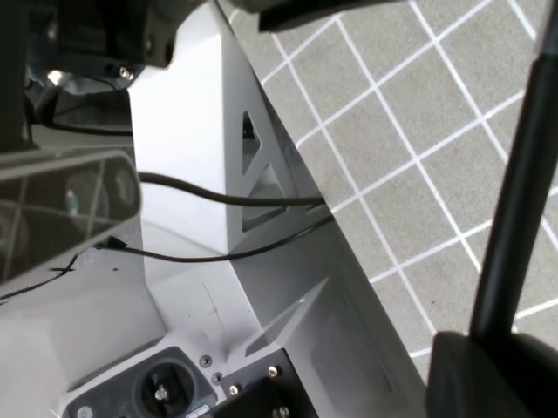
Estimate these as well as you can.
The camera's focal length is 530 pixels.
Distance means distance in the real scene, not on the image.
Work out how far point (429, 227) is from point (404, 78). Tell me briefly. The distance is about 8.9 centimetres.
Give me the range from the camera to point (309, 78). Tell me briefly. Maybe 35.2 centimetres.
Please report the distance between the lens and point (482, 175). Tell me briefly. It's roughly 28.6 centimetres from the lens.
How far into the scene is point (451, 38), counting from the camera? Tell me briefly. Roughly 29.7 centimetres from the viewpoint.
What's the distance from my viewpoint to point (429, 227)? Tell me briefly. I'd say 30.3 centimetres.
